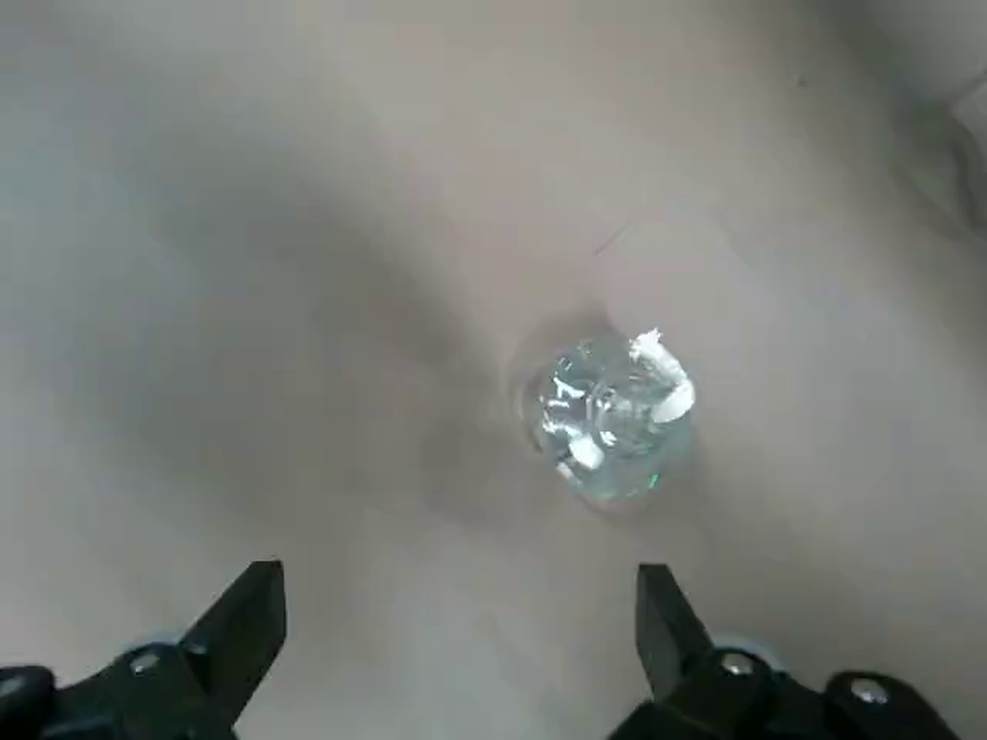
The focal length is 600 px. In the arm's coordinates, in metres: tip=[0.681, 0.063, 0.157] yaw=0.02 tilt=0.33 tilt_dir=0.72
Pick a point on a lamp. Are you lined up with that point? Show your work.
Lamp: at (616, 409)
Going straight down, the gripper lands at: (408, 502)
Offset right in the picture ≈ 0.094 m
Offset up in the picture ≈ 0.046 m
Picture right, in the arm's axes = (cos(yaw), sin(yaw)) = (cos(0.02), sin(0.02)) = (1.000, 0.020)
Picture up, in the arm's axes = (-sin(yaw), cos(yaw)) = (-0.020, 1.000)
Move = offset right · picture right + offset up · picture up = 0.094 · (1.000, 0.020) + 0.046 · (-0.020, 1.000) = (0.093, 0.048) m
Goal = tip + move = (0.681, 0.063) + (0.093, 0.048) = (0.774, 0.111) m
Distance to move = √(0.093² + 0.048²) = 0.105 m
Lined up (within 0.02 m)? 0.105 ≥ 0.02, so no
